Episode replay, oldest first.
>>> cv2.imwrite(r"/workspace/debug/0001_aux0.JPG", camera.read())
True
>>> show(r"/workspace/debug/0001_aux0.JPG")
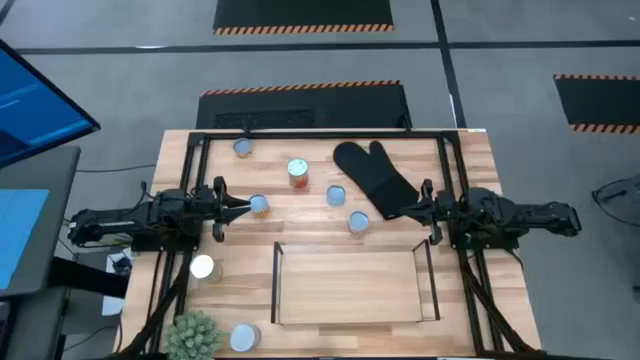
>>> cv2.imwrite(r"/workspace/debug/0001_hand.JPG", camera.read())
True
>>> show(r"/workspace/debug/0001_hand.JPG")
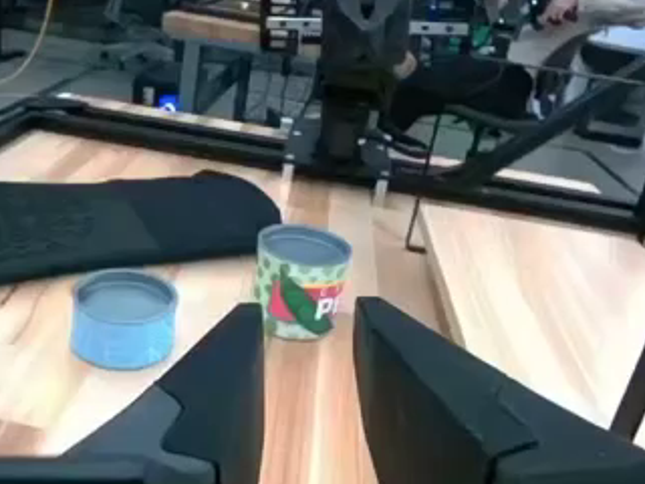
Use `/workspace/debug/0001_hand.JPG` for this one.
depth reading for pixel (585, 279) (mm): 638
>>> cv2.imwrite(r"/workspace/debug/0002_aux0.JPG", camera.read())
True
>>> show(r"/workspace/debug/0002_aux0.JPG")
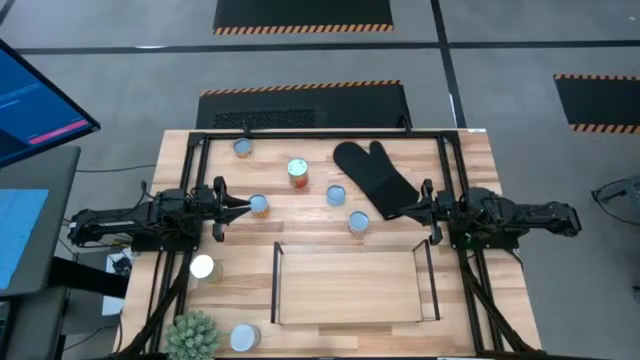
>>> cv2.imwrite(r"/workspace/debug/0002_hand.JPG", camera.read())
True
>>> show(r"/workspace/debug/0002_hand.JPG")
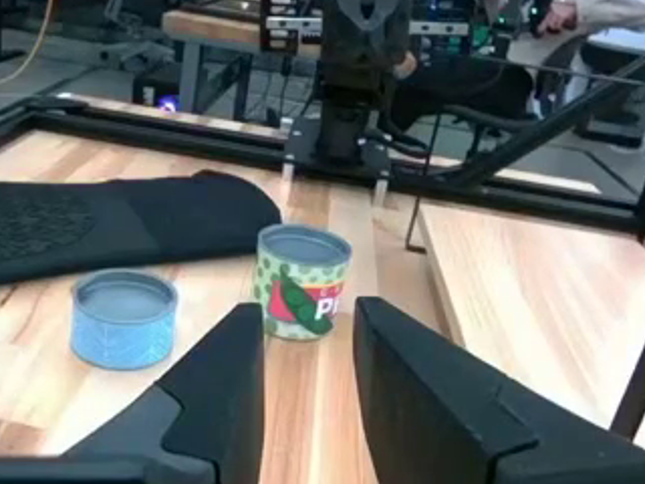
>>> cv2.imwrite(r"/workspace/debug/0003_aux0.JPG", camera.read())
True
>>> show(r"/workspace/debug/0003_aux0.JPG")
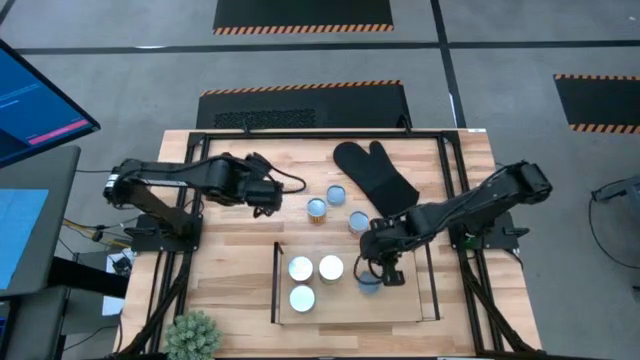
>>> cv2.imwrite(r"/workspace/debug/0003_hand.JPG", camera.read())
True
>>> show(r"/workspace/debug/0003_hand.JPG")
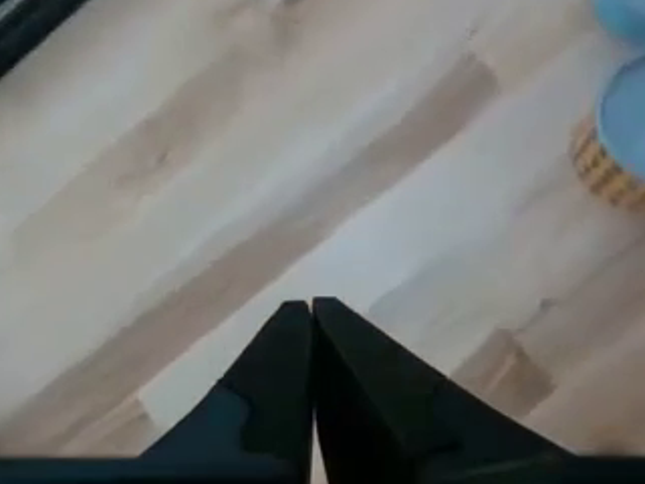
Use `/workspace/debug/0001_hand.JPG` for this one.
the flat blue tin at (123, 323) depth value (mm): 366
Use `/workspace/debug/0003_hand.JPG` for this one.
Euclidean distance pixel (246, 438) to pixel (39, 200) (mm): 386
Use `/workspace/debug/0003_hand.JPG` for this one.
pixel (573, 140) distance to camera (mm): 355
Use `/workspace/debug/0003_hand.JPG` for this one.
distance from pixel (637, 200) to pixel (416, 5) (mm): 159
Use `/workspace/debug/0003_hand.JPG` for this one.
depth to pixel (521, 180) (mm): 358
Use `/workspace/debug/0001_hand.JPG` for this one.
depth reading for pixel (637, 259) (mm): 712
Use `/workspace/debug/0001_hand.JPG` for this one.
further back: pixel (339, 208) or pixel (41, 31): pixel (41, 31)
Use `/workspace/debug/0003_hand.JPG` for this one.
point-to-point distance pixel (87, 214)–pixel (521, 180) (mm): 254
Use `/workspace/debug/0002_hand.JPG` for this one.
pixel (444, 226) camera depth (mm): 689
